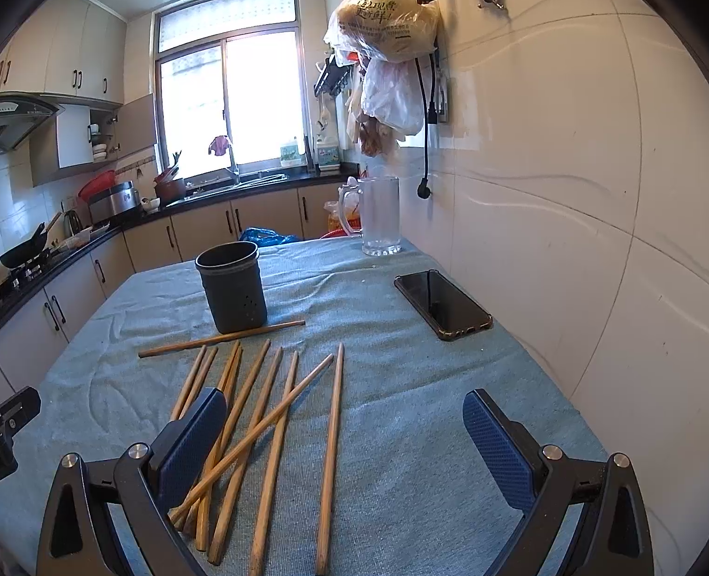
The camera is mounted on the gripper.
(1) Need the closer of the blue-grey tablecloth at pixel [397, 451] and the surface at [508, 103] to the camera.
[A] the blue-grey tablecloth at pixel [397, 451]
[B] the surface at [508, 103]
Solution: A
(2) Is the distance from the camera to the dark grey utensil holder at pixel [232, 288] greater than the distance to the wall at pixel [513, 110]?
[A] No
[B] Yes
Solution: A
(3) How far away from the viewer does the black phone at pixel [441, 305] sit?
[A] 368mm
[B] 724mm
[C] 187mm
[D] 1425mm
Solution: A
